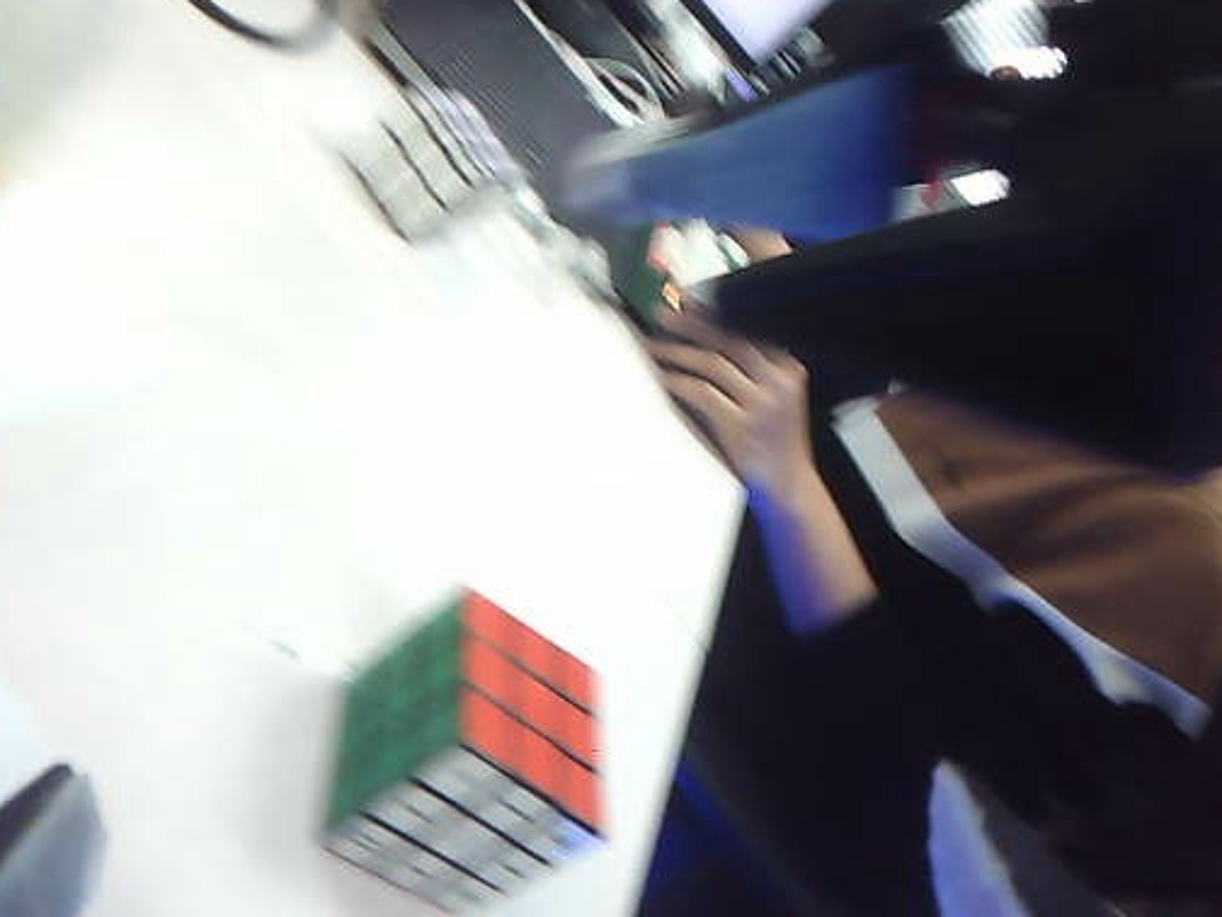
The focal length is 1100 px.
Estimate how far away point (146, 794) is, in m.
0.274
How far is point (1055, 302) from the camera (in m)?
0.185
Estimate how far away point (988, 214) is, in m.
0.175
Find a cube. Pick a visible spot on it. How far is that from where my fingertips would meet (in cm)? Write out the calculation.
Where the fingertips would meet: pixel (504, 778), depth ≈ 9.5 cm
Cube: pixel (471, 758), depth ≈ 28.9 cm
Ahead = object depth - fingertip depth = 28.9 - 9.5 = 19.4 cm
Right of the fingertips ≈ -2.8 cm
Down from the fingertips ≈ 7.2 cm
Straight-line distance = sqrt(ahead^2 + right^2 + down^2) = sqrt(19.4^2 + (-2.8)^2 + 7.2^2) = 20.9 cm
